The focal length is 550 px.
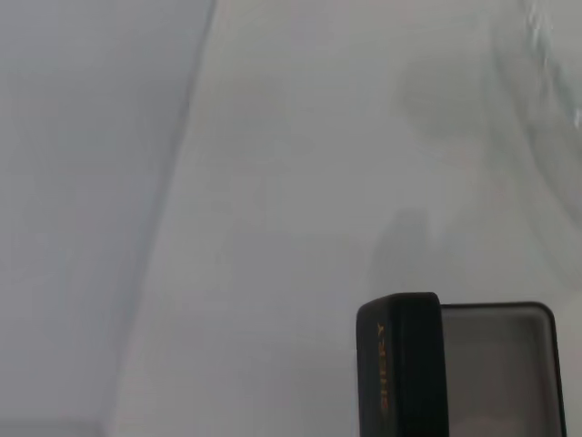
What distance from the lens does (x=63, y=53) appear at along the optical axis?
0.38 meters

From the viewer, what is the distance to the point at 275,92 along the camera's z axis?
39.8cm

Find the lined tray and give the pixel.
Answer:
[497, 373]

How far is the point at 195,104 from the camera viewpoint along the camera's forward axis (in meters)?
0.40

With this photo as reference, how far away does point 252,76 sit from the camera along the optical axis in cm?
40.3

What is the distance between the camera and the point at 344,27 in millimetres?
406

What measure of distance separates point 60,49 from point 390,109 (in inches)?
9.04

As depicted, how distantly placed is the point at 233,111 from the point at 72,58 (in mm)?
114

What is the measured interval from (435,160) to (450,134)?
0.02 m

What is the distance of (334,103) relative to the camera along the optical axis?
15.37 inches

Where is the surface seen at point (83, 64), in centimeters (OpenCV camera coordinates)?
(-13.9, -10.8, 38.6)

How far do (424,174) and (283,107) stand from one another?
109mm

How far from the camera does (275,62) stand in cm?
40.4

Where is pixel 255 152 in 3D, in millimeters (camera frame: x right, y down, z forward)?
(-21, -48, 388)

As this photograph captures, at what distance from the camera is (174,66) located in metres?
0.41
